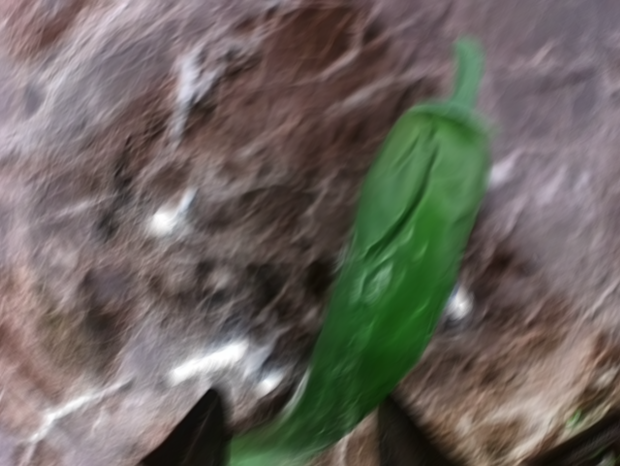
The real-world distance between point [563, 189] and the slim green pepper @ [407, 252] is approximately 6.2 cm.
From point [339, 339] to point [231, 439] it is 8.2 cm.
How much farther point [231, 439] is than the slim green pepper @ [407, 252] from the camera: 5.2 cm.
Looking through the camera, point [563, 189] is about 7.9 cm away.
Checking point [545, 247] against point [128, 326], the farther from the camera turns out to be point [128, 326].
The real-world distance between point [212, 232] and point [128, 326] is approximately 5.5 cm.
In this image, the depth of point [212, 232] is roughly 9.8 cm.
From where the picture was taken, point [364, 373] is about 7.6 cm away.
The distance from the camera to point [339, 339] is 7.4 cm.
